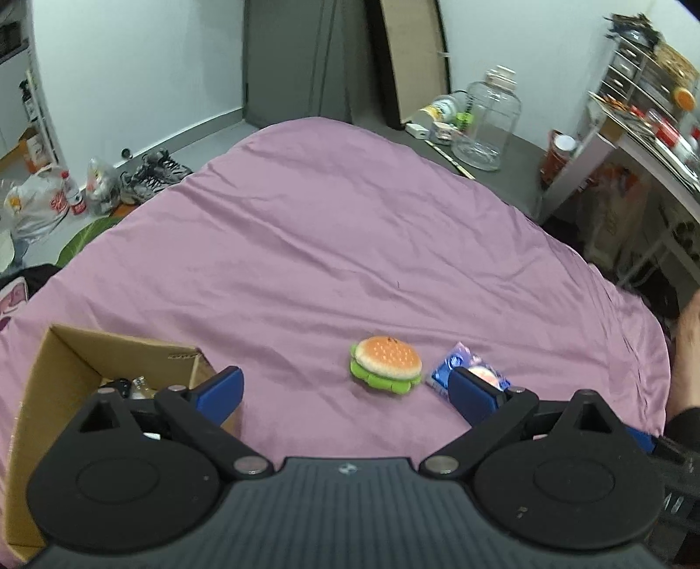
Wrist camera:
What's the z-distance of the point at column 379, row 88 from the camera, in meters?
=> 0.625 m
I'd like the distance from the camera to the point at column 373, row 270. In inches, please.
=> 14.2 in
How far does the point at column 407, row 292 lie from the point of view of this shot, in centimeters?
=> 34.9 cm
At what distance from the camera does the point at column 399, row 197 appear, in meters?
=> 0.440 m
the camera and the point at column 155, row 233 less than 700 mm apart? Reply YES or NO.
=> YES
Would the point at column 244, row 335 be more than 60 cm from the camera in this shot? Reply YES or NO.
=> NO
